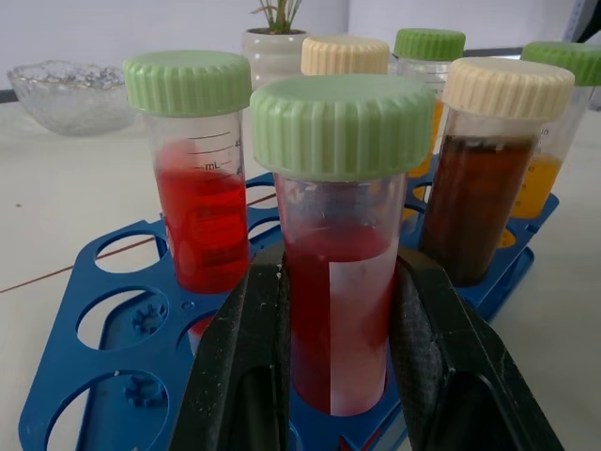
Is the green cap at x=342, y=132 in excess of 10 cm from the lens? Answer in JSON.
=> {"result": false}
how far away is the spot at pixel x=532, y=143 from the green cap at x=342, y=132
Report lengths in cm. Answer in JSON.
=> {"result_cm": 9}
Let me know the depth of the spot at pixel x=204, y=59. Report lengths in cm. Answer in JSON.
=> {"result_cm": 11}
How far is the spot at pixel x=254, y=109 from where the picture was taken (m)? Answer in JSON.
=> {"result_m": 0.07}
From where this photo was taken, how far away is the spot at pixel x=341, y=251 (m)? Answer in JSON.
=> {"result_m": 0.07}
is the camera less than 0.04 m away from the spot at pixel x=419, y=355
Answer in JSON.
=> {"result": false}
